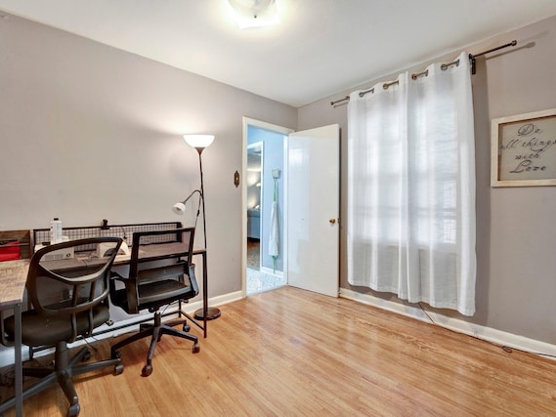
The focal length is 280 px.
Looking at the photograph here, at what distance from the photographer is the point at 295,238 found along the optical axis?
148 inches

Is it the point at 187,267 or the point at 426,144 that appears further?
the point at 426,144

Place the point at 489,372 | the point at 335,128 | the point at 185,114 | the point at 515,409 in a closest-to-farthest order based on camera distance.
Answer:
the point at 515,409 < the point at 489,372 < the point at 185,114 < the point at 335,128

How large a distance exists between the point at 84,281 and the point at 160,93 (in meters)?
1.89

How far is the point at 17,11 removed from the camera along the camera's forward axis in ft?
6.18

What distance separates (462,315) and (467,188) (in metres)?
1.15

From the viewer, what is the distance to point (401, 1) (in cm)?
184

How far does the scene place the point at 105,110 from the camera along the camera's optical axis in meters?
2.30

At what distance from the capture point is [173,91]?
2710mm

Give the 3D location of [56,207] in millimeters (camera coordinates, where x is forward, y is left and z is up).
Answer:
(2081, 1707, 8)

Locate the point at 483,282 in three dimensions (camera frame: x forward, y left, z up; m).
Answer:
(2.37, -1.74, -0.63)

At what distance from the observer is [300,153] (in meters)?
3.69

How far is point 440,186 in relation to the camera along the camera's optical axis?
2.46 metres

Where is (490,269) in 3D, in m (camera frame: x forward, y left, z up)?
(2.34, -1.77, -0.51)

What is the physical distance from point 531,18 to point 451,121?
82cm

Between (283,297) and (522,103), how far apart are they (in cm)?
289

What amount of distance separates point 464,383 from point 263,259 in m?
3.21

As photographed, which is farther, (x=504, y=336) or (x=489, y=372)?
(x=504, y=336)

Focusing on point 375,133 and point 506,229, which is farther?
point 375,133

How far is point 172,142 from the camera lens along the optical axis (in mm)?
2708

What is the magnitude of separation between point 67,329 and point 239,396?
1063mm

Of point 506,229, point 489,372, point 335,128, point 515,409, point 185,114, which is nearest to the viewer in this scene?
point 515,409

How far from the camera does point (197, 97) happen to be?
288 centimetres
